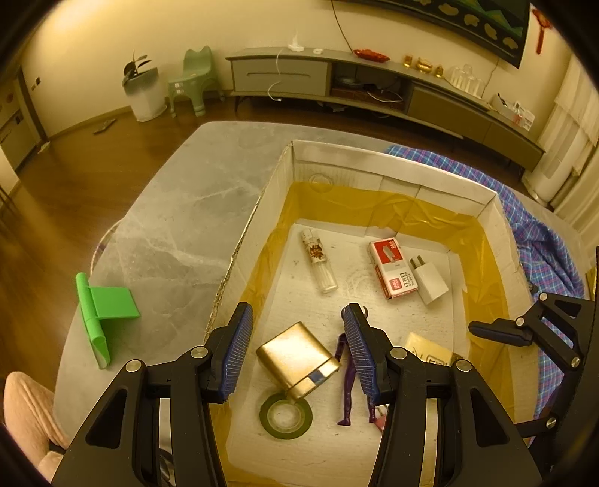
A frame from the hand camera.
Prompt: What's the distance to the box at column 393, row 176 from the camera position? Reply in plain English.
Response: The distance from the camera to the box at column 393, row 176 comes out to 19.4 centimeters.

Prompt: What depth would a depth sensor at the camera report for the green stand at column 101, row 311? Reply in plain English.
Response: The green stand at column 101, row 311 lies at roughly 17.8 centimeters from the camera.

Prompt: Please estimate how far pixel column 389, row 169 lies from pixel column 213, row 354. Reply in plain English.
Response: The segment joining pixel column 389, row 169 and pixel column 213, row 354 has a length of 19.7 centimeters.

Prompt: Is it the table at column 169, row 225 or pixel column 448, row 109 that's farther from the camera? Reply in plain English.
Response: Seen from the camera, of the table at column 169, row 225 and pixel column 448, row 109 the further one is pixel column 448, row 109.

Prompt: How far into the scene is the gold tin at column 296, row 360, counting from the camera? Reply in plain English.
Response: Seen from the camera, the gold tin at column 296, row 360 lies at a depth of 16.1 centimeters.

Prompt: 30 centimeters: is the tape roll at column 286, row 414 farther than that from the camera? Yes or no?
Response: no

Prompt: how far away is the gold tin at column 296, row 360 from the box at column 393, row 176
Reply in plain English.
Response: In the real scene, the box at column 393, row 176 and the gold tin at column 296, row 360 are separated by 17.9 centimeters, point to point.

